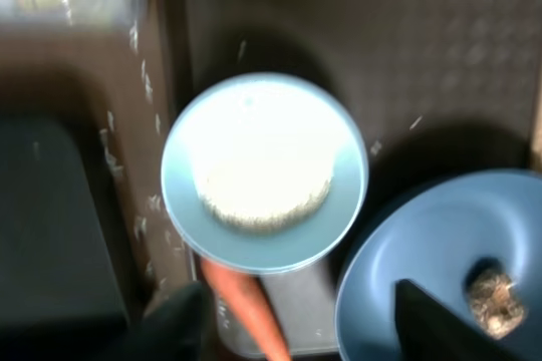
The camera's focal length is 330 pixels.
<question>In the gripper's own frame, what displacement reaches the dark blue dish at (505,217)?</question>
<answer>Right: 0.166 m; down: 0.068 m; forward: 0.150 m</answer>
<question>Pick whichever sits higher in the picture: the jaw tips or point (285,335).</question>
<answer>The jaw tips</answer>
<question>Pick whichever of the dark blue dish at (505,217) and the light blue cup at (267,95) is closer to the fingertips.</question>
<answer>The light blue cup</answer>
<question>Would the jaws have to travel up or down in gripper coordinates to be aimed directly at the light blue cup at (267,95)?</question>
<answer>Up</answer>
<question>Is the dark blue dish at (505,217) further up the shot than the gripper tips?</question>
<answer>Yes</answer>
